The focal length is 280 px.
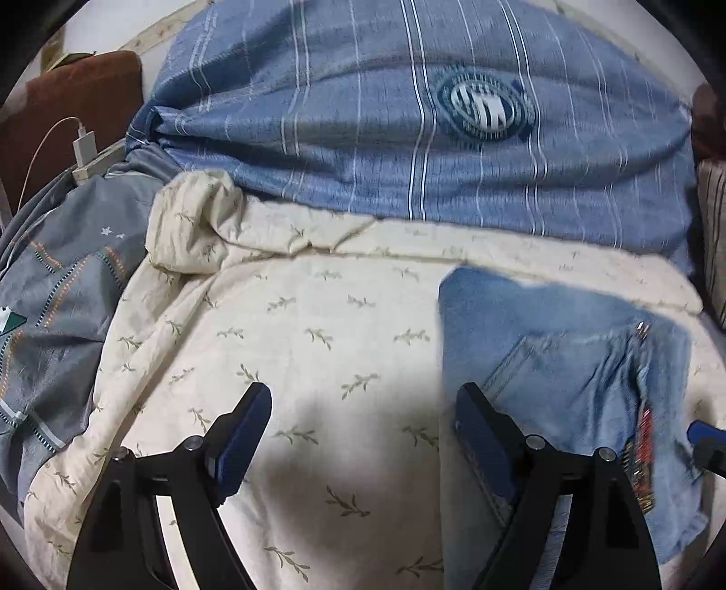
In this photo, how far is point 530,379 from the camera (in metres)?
0.122

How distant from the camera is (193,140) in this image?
0.910 ft

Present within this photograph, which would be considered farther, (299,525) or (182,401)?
(182,401)

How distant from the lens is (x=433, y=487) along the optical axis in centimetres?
12.6

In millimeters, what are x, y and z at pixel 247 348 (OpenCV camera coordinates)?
(-86, 27, 196)

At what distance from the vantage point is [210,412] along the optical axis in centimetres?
15.6

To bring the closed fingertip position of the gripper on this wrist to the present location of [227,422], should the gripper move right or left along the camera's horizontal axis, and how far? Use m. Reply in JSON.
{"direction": "left", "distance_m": 0.044}

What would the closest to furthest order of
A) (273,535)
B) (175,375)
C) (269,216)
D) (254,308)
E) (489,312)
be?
1. (273,535)
2. (489,312)
3. (175,375)
4. (254,308)
5. (269,216)

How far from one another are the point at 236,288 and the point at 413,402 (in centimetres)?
18.9

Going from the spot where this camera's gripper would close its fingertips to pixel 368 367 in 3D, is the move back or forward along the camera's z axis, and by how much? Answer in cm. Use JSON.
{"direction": "forward", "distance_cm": 5.4}

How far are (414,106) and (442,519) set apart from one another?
381mm

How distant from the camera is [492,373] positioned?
13.3 centimetres

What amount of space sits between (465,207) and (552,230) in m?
0.123

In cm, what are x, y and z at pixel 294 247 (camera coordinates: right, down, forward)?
(-7.0, -6.8, 27.9)

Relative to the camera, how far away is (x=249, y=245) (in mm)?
270

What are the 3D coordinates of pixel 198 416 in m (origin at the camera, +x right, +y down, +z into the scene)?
(-0.108, 0.069, 0.153)

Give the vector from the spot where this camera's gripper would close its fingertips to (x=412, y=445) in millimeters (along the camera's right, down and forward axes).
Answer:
(29, 41, 13)

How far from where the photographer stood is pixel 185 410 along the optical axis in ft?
0.512

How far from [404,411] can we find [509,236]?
25.1cm

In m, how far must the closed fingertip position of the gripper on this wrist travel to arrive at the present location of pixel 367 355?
0.062

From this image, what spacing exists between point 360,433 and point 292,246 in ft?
0.661

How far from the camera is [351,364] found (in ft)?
0.614

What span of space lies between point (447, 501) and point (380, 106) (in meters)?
0.370

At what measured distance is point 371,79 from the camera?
0.887ft

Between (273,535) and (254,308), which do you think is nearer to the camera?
(273,535)

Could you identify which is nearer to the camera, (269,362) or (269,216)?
(269,362)

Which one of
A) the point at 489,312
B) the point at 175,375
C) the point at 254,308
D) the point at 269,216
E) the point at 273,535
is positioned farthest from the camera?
the point at 269,216
